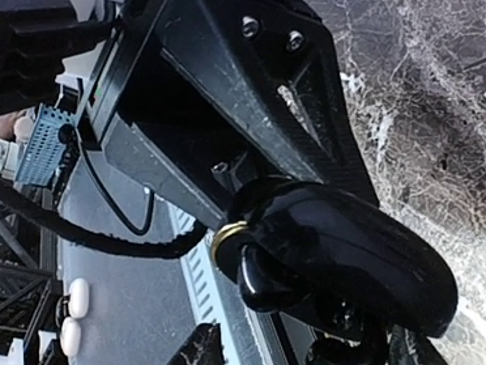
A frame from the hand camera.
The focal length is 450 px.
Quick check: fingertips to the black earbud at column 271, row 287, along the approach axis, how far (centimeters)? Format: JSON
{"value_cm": 0.5}

